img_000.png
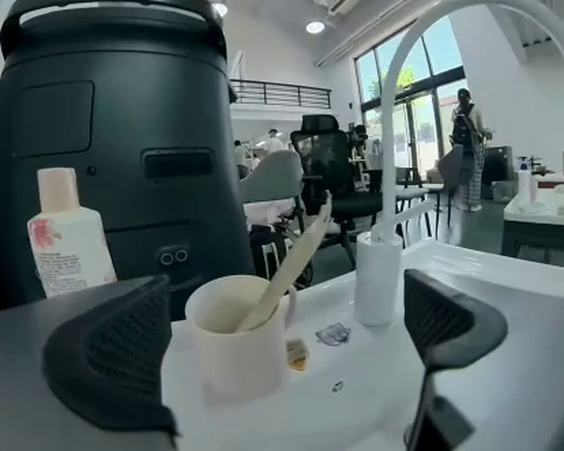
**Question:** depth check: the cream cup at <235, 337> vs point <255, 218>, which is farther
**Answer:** point <255, 218>

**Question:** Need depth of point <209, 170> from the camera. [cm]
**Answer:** 35.2

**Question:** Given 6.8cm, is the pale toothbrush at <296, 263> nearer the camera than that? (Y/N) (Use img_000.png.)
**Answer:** N

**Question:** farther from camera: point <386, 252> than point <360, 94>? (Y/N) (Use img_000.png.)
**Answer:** N

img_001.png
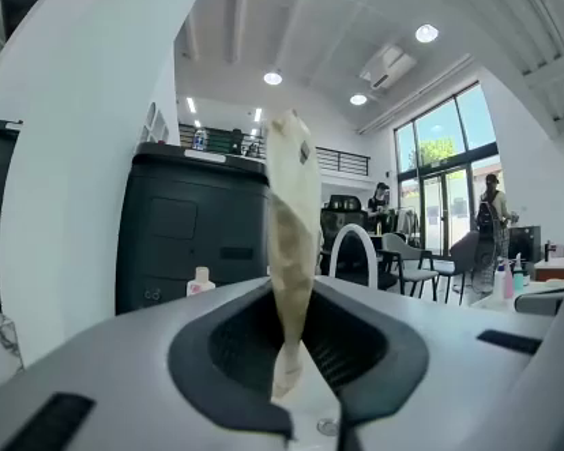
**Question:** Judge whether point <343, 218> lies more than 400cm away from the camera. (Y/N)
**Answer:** N

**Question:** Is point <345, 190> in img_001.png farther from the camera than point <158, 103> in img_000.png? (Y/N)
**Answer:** Y

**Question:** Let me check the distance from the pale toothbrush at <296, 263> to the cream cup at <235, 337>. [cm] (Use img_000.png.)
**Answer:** 7.8

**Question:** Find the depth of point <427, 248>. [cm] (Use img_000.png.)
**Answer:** 38.0

